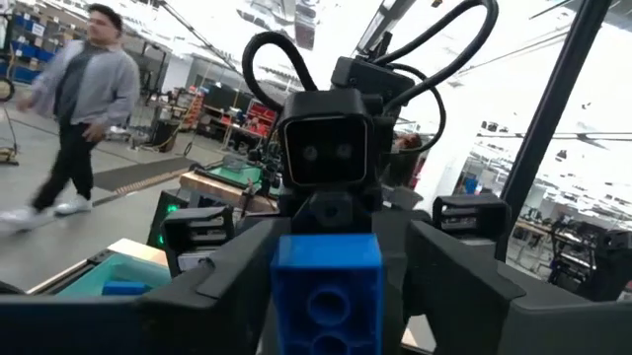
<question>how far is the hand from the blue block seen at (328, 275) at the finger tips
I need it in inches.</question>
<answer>0.9</answer>
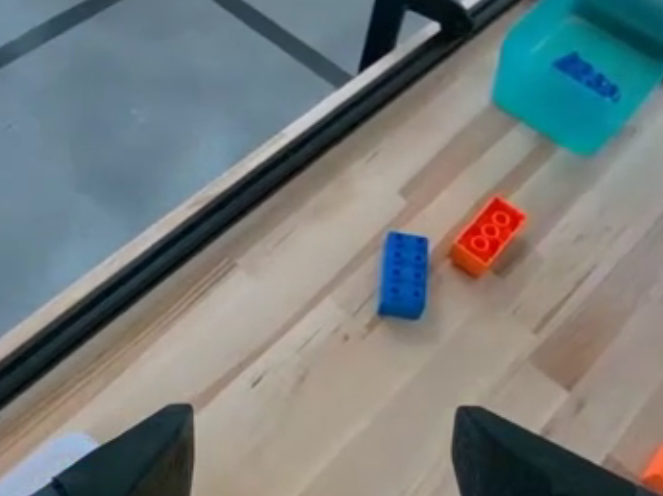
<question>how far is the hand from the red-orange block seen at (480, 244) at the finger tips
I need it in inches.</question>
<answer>15.9</answer>
